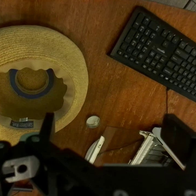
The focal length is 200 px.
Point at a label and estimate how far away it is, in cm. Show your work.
Location: (22, 124)
Opposite edges: (10, 124), (33, 124)
Span in pixels = 33 - 10 = 23 px
Physical span ~ 5.6 cm
Depth = focal length * physical span / span in pixels = 200 * 5.6 / 23 = 48.7 cm
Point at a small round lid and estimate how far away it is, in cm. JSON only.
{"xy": [93, 121], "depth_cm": 61.2}
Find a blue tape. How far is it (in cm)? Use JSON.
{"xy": [31, 96], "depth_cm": 53.4}
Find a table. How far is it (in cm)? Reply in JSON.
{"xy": [111, 98], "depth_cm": 58.7}
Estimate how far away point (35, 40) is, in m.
0.406
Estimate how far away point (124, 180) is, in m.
0.085
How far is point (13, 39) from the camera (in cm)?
39.1
